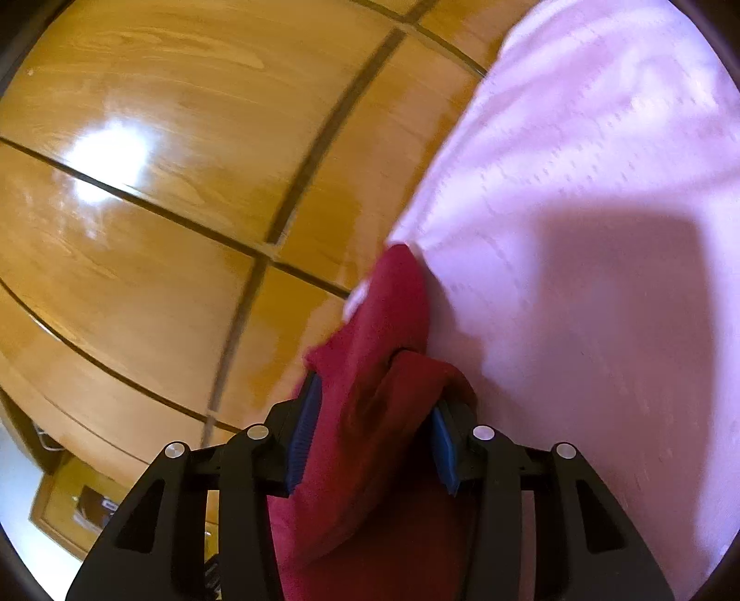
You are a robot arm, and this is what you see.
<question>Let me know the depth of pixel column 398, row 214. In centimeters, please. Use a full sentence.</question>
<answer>Pixel column 398, row 214 lies at roughly 37 cm from the camera.</answer>
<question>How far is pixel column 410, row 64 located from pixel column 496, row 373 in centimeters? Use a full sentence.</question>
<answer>The actual distance between pixel column 410, row 64 and pixel column 496, row 373 is close to 38 cm.</answer>
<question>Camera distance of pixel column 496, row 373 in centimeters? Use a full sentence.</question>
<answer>The z-distance from the camera to pixel column 496, row 373 is 12 cm.</answer>
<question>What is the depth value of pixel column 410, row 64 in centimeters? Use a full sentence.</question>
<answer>In camera coordinates, pixel column 410, row 64 has a depth of 27 cm.</answer>
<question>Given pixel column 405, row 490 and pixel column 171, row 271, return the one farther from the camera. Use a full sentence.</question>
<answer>From the camera's viewpoint, the farther of pixel column 405, row 490 and pixel column 171, row 271 is pixel column 171, row 271.</answer>
